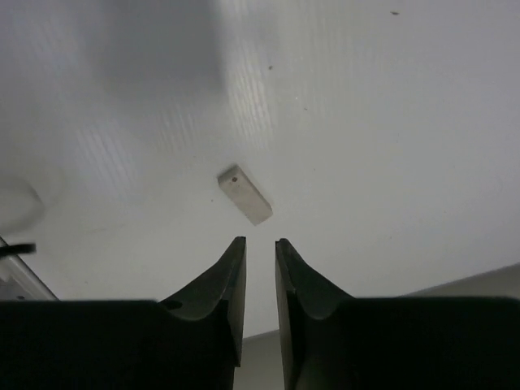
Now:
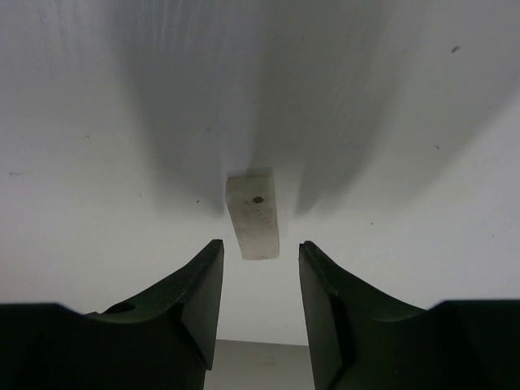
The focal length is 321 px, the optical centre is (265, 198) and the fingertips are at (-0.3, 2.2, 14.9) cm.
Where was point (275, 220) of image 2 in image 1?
[253, 187]
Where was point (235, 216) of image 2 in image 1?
[230, 195]
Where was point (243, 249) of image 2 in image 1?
[248, 216]
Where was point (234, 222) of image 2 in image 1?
[232, 199]
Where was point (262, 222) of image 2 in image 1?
[246, 191]
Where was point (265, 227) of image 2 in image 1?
[250, 194]
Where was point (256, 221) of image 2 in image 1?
[242, 193]
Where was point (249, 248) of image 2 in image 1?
[251, 213]
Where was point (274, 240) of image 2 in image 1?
[260, 201]
